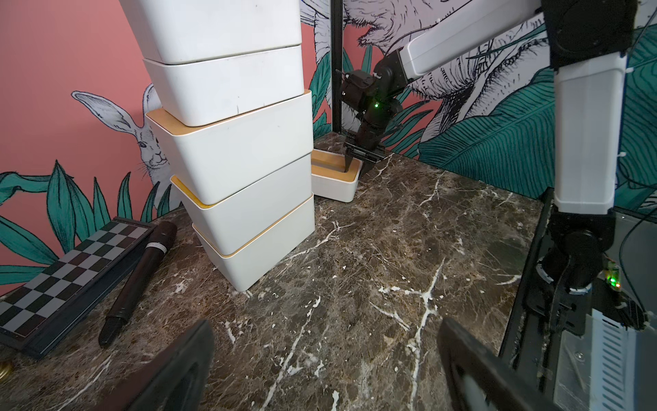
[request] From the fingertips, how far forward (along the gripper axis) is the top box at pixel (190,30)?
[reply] 20 cm
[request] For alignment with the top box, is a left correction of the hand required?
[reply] yes
